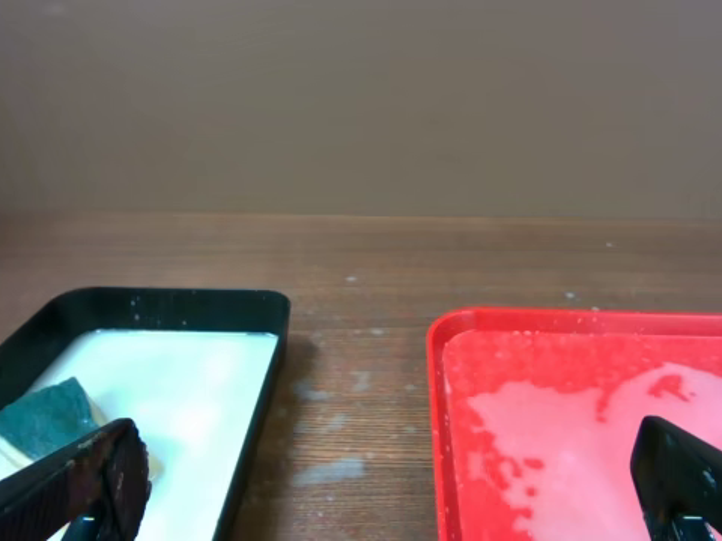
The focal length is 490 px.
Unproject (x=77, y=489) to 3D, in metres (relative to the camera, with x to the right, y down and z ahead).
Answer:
(-0.044, 0.034, 0.079)

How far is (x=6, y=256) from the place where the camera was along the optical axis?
1.770ft

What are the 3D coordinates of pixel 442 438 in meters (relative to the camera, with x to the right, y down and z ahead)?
(0.051, 0.105, 0.301)

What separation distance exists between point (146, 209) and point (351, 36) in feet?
1.10

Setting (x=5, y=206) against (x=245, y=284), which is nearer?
(x=245, y=284)

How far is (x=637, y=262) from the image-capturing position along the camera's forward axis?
50.4 cm

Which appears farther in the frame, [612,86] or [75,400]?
[612,86]

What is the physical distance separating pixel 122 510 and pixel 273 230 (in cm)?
50.7

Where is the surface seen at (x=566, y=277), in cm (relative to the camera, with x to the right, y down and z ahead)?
(20.7, 0.7, 47.9)

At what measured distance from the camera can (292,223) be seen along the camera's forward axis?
23.71 inches

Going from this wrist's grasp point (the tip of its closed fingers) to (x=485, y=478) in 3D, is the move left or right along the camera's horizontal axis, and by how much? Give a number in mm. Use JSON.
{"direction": "right", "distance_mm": 68}

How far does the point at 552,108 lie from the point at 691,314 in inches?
10.54

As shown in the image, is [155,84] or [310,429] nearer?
[310,429]

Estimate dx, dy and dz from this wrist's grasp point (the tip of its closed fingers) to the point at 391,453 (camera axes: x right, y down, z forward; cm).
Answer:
(1.4, 7.9, 20.5)

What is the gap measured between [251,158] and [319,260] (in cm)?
16.6

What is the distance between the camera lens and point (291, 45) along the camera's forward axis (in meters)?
0.52

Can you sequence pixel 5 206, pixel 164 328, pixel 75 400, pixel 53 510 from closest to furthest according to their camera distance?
pixel 53 510, pixel 75 400, pixel 164 328, pixel 5 206

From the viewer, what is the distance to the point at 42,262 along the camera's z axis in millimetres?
528

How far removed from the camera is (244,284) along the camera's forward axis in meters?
0.48

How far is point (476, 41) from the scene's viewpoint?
1.650 feet

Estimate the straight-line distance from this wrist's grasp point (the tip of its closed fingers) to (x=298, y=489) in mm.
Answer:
210

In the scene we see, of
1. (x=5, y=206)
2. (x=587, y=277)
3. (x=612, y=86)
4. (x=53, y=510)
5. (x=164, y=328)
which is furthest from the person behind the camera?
(x=5, y=206)

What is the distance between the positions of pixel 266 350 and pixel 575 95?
1.396 feet

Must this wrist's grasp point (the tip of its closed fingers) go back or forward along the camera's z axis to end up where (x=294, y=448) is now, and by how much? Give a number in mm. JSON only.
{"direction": "forward", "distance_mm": 210}

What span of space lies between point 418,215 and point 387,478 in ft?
1.27

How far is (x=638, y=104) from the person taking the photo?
20.68 inches

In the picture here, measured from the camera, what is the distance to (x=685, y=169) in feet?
1.84
